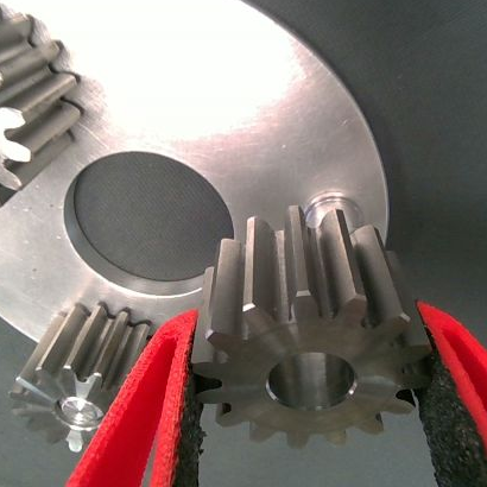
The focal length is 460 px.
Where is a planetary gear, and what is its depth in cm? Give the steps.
Pixel: (68, 383)
Edges: (39, 430), (109, 318)
Apparent size = √((109 − 39)² + (430 − 318)²) = 132 px
Actual size ≈ 3.9 cm
Depth = focal length × actual size / apparent size = 460 × 3.9 / 132 = 13.6 cm
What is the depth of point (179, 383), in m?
0.07
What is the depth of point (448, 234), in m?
0.14
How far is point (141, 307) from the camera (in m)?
0.15
